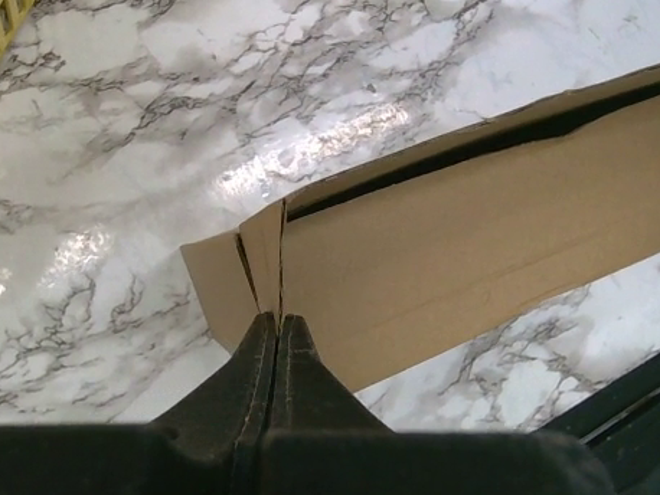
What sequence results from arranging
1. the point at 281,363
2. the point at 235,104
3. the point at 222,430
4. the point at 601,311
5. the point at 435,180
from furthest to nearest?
the point at 601,311, the point at 235,104, the point at 435,180, the point at 281,363, the point at 222,430

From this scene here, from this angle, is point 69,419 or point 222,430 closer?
point 222,430

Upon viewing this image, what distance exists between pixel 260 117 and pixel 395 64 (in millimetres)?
106

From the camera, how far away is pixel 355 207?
0.20m

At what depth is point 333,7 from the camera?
38.4 cm

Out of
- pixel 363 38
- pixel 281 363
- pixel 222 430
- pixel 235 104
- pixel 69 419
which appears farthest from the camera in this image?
pixel 363 38

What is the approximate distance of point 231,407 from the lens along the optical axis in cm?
8.4

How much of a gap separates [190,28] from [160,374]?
0.22m

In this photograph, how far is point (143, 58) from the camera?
341 mm

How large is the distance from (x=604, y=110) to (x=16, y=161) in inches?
11.81

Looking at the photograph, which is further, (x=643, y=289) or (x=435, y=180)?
(x=643, y=289)

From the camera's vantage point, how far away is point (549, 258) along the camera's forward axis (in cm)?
21.4

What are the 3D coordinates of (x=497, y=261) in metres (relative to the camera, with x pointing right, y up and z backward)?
(0.061, -0.005, -0.209)

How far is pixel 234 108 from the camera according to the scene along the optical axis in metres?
0.36

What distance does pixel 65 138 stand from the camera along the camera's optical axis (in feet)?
1.06

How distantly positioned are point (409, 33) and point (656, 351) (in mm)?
317

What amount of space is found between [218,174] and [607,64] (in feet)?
1.07

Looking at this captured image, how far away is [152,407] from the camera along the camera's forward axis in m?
0.33

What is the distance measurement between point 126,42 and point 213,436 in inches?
12.80

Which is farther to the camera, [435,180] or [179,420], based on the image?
[435,180]

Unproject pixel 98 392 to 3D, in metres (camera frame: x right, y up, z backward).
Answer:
(-0.135, -0.085, -0.322)

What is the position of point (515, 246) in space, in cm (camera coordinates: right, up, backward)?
(6.8, 0.0, -21.0)

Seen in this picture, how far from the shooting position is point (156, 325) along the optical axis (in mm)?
335
